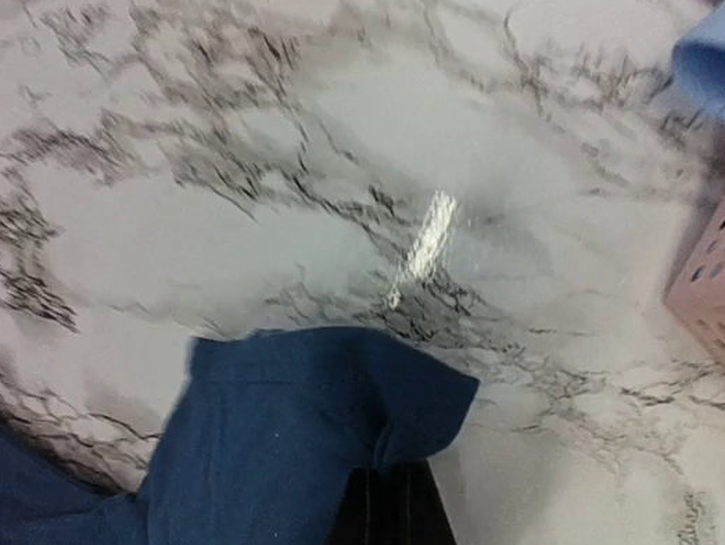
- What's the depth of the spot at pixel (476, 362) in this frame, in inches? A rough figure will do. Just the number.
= 8
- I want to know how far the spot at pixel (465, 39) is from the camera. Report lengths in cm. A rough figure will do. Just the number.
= 21
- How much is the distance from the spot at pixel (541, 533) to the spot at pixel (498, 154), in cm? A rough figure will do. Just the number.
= 18
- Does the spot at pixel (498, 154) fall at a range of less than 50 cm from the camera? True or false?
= True
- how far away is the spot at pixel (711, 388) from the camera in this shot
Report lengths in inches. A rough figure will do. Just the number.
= 7
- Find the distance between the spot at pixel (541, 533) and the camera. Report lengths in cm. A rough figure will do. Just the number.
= 20
